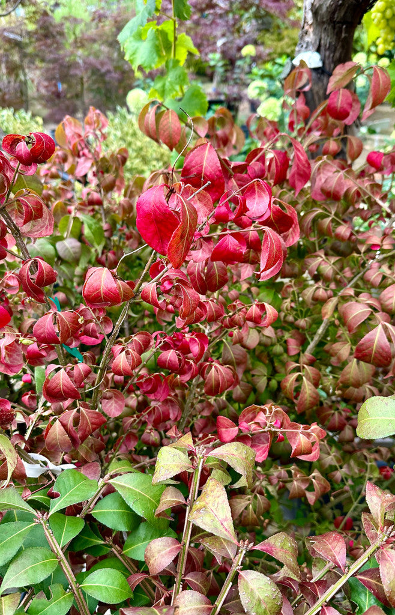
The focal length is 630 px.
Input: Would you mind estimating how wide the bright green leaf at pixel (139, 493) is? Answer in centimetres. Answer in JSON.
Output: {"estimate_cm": 2.8}
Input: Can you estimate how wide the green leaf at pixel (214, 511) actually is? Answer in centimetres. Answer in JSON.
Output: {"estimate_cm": 2.8}
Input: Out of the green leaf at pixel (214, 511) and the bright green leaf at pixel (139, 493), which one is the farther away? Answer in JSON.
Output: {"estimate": "bright green leaf"}
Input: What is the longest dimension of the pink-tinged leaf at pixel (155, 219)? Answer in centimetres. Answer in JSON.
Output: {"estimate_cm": 4.4}
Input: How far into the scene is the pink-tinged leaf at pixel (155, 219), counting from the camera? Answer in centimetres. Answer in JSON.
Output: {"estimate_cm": 41.5}
